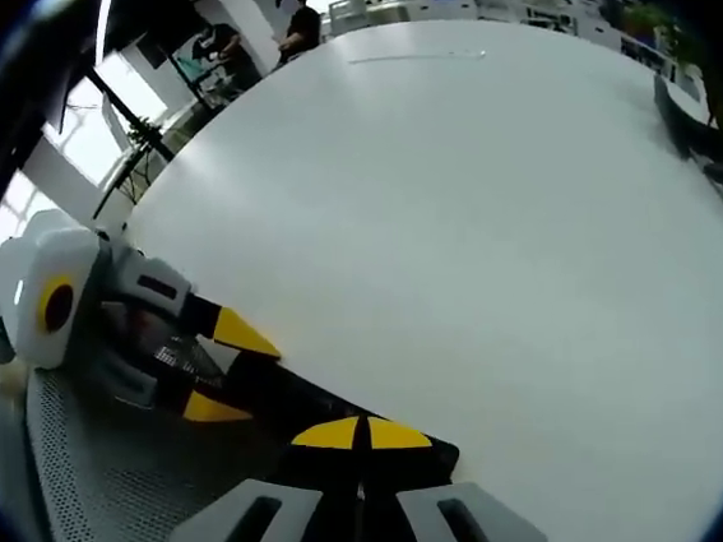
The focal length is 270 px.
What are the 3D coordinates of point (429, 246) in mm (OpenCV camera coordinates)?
(46, -17, 178)

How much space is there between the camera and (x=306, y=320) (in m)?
0.181

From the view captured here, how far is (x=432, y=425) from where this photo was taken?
123 mm

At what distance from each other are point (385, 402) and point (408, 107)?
1.036 ft

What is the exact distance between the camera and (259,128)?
1.377 ft

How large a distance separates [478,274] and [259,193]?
25.0cm

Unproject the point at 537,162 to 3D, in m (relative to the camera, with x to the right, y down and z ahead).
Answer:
(0.152, -0.097, 0.184)

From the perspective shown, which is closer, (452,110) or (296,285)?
(296,285)

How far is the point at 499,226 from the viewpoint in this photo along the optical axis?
16.8 centimetres

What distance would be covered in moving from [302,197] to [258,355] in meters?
0.159

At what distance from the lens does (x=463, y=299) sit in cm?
15.2

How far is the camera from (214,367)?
170 millimetres

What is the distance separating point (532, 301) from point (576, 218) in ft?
0.269

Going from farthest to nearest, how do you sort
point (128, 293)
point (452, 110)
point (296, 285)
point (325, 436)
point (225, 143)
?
point (225, 143) → point (452, 110) → point (296, 285) → point (128, 293) → point (325, 436)

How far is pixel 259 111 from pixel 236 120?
0.084 meters

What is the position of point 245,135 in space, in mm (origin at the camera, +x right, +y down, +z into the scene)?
(-216, -258, 428)

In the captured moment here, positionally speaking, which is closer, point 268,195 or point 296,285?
point 296,285

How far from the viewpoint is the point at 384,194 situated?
21.7 centimetres

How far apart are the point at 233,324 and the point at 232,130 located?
0.528m

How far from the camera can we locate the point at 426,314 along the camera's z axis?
6.13 inches

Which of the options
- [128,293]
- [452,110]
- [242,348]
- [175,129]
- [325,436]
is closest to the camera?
[325,436]

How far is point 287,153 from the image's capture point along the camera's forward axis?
31.6 cm

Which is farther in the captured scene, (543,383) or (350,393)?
(350,393)
